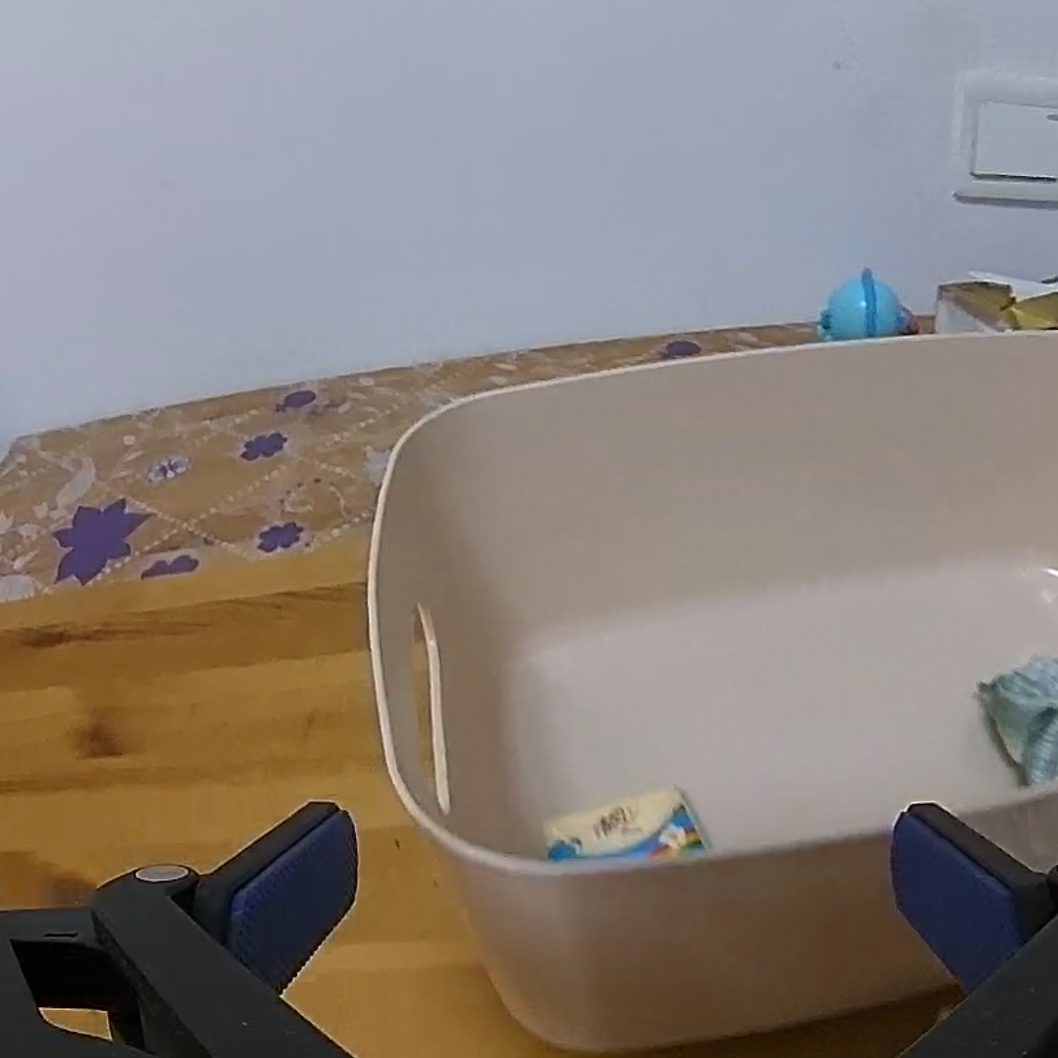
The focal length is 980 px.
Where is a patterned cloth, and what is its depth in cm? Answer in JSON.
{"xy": [174, 501], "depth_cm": 51.1}
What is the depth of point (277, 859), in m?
0.115
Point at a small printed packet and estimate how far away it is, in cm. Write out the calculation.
Pixel: (626, 823)
Endpoints: (546, 842), (698, 820)
Size in the image = sqrt((698 - 546)**2 + (842 - 820)**2) = 154 px
Actual size ~ 4.8 cm
Distance from the camera = focal length * actual size / size in the image = 980 * 4.8 / 154 = 30.5 cm
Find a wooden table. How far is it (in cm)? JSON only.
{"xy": [82, 723], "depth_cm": 37.7}
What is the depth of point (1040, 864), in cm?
20.9
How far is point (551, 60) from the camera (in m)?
0.513
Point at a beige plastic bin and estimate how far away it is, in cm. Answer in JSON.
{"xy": [891, 384], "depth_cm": 35.7}
